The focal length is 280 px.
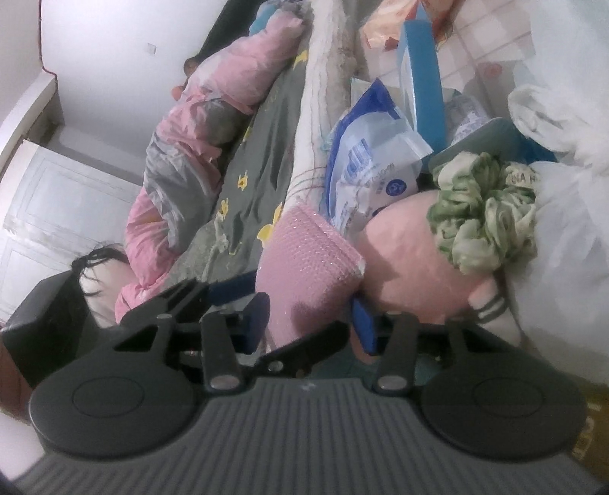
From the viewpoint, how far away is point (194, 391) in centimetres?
5.3

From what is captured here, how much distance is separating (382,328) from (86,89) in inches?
141.66

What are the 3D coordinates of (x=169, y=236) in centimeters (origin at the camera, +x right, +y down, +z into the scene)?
(-46.1, 0.7, 85.0)

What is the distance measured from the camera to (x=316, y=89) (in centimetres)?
34.2

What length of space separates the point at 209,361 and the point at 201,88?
102.1 centimetres

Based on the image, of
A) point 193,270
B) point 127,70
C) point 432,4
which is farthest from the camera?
point 127,70

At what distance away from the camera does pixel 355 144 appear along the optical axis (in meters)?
0.161

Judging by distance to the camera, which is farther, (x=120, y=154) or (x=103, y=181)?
(x=120, y=154)

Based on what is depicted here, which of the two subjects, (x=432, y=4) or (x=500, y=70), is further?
(x=432, y=4)

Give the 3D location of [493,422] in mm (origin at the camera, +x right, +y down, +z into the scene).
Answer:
(38, 39, 40)

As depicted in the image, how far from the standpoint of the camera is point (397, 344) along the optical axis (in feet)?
0.235

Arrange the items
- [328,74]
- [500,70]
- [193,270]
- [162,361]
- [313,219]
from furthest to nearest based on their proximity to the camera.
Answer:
1. [193,270]
2. [328,74]
3. [500,70]
4. [313,219]
5. [162,361]

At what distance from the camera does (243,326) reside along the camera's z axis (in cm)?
8.7

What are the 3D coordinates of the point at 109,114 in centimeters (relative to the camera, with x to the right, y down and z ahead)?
(-236.8, -141.6, 252.2)

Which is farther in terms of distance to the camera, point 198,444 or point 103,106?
point 103,106

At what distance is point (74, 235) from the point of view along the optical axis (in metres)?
2.048

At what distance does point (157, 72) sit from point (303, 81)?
244.4 centimetres

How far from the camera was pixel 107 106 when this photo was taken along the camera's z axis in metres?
2.401

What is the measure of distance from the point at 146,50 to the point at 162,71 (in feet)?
0.934

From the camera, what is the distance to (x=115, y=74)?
1.987 m

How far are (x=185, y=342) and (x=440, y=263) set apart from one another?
4.39 inches

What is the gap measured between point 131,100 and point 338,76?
3.057 metres

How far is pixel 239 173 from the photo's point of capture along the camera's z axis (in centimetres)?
71.3
